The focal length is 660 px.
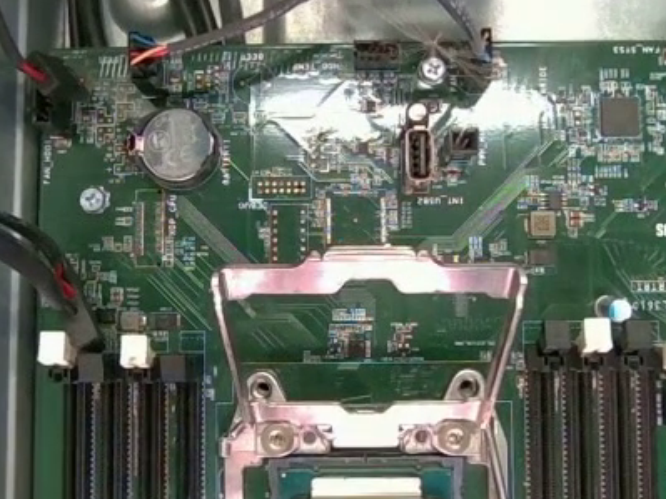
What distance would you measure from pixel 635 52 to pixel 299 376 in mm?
130

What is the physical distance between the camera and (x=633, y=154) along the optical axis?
182 millimetres

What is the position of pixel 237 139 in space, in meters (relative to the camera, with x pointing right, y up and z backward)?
(-0.026, 0.031, -0.185)

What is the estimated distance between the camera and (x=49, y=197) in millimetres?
185

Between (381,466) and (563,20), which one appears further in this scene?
(563,20)

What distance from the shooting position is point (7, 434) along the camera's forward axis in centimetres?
17.2

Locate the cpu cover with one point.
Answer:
(311, 276)

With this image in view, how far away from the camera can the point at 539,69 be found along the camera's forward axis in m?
0.185

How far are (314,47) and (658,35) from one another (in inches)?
4.12

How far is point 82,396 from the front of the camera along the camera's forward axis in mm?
175

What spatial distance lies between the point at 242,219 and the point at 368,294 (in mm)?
40

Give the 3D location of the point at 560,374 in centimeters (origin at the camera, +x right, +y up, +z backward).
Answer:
(6.0, -3.3, -17.2)

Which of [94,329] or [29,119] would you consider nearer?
[94,329]

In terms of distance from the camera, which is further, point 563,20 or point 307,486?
point 563,20

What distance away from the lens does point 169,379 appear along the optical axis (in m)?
0.162

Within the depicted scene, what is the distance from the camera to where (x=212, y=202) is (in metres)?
0.184

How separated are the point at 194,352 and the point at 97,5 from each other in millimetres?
114

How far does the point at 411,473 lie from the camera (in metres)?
0.171
